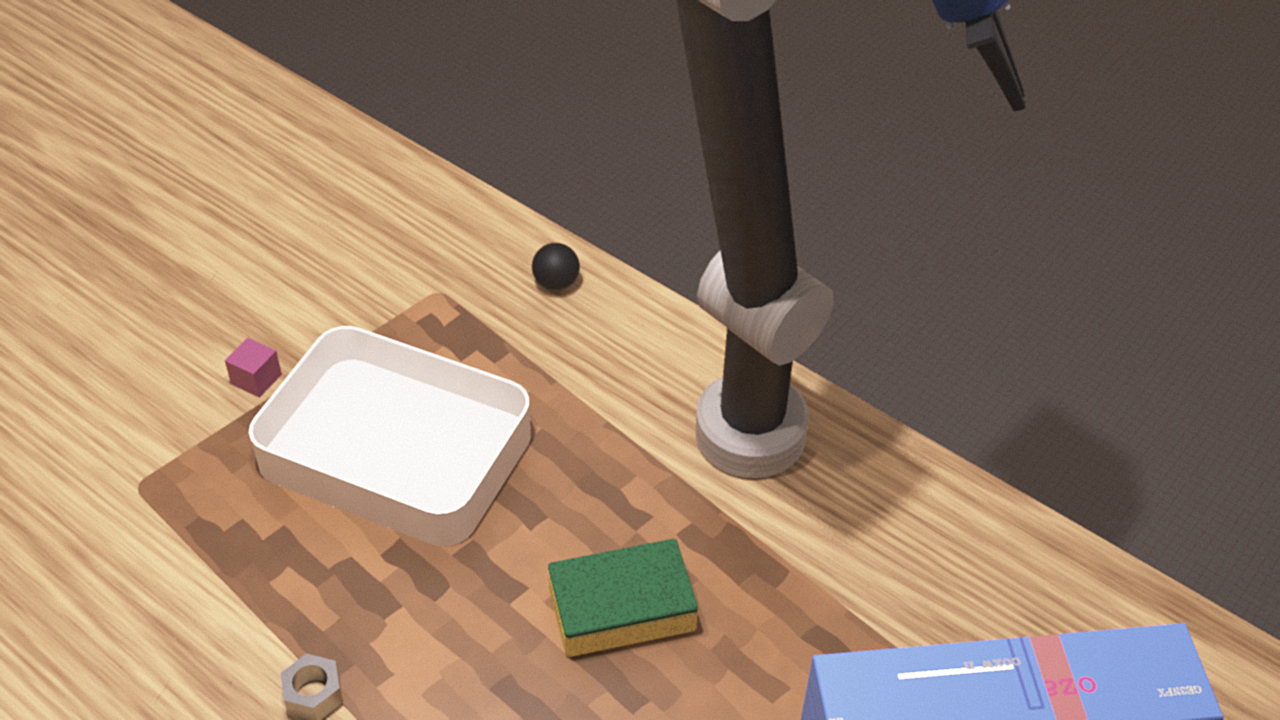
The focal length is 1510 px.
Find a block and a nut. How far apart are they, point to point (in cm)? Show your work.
Block: at (253, 367), depth ≈ 123.5 cm
Nut: at (308, 673), depth ≈ 106.6 cm
Gap across the image ≈ 23.1 cm
Depth gap = 123.5 - 106.6 = 16.9 cm
Straight-line distance = √(gap across the image² + depth gap²) = √(23.1² + 16.9²) = 28.6 cm
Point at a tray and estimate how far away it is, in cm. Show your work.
Location: (393, 434)
Edges: (278, 388), (507, 476)
Size in the image = √((507 - 278)² + (476 - 388)²) = 245 px
Actual size ≈ 20.1 cm
Distance from the camera = focal length · actual size / size in the image = 1510 · 20.1 / 245 = 123.9 cm
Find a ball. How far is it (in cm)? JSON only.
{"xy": [555, 266], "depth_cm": 131.1}
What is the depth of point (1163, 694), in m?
0.76
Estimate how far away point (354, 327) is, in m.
1.25
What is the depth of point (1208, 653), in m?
1.10
